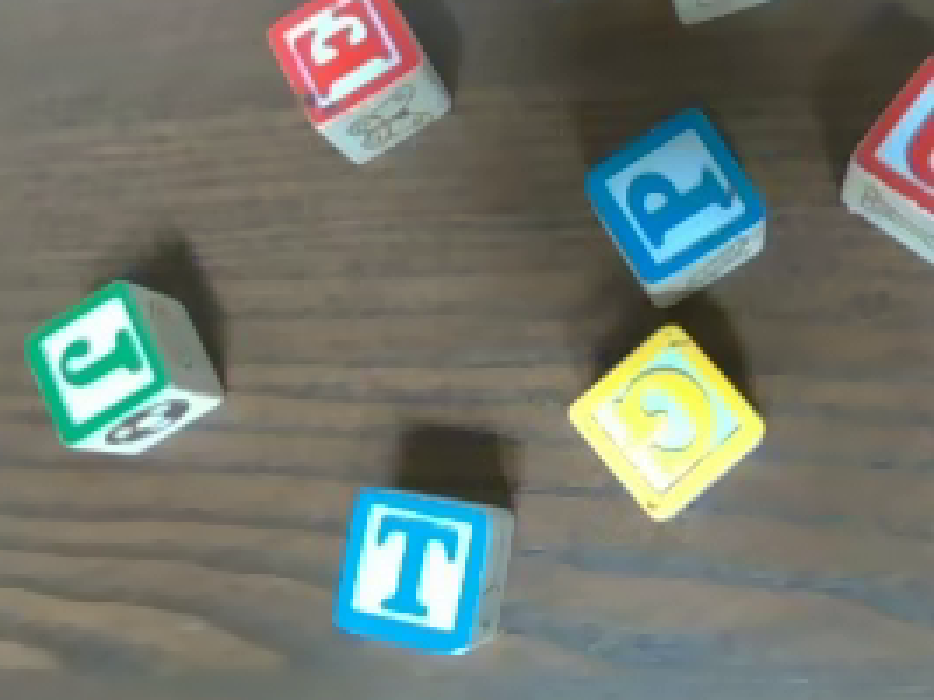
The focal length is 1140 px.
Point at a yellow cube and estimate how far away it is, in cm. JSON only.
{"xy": [669, 421], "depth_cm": 23.3}
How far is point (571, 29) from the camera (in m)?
0.287
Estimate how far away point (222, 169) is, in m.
0.301
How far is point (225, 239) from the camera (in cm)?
29.7
